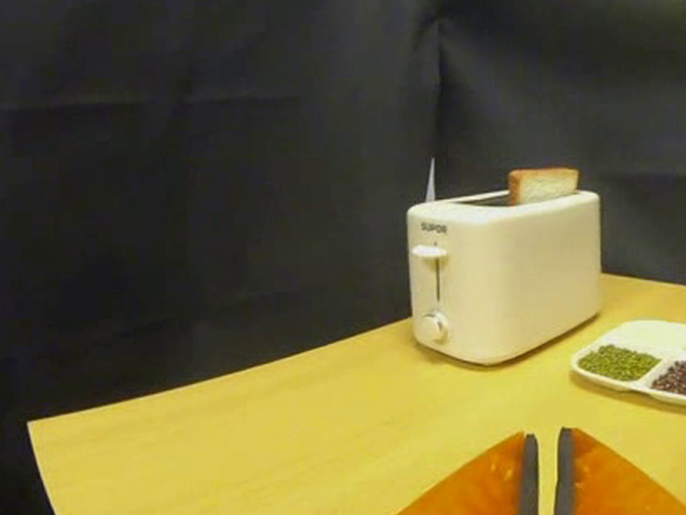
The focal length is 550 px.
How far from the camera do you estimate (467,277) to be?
47.8 centimetres

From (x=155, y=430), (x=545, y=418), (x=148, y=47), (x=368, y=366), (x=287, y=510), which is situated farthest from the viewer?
(x=148, y=47)

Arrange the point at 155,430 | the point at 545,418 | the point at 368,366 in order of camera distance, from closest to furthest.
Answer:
the point at 545,418 < the point at 155,430 < the point at 368,366

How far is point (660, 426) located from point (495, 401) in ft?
0.454

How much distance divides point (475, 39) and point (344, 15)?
24.4 centimetres

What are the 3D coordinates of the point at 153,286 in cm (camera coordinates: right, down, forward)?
(-29.3, 5.1, 80.1)

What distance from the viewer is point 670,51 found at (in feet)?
1.988

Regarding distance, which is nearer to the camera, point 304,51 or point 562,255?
point 562,255

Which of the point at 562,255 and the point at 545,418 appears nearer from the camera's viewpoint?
the point at 545,418

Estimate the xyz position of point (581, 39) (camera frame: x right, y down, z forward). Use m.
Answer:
(0.343, -0.388, 0.721)

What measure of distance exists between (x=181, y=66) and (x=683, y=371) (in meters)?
0.777

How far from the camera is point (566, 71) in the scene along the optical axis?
75.5 centimetres

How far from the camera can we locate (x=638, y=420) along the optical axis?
1.139 feet

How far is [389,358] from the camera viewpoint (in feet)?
1.847

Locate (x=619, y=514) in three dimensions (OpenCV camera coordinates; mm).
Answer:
(51, 63, 92)

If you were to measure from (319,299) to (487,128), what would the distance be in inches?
17.46

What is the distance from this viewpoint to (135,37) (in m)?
0.710

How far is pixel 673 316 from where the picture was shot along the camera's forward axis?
0.542 m

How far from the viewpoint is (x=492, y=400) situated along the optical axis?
1.422 ft

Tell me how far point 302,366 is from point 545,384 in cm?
25.6

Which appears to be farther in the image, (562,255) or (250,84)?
(250,84)

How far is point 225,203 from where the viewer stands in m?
0.835

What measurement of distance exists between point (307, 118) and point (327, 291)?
32.7 cm
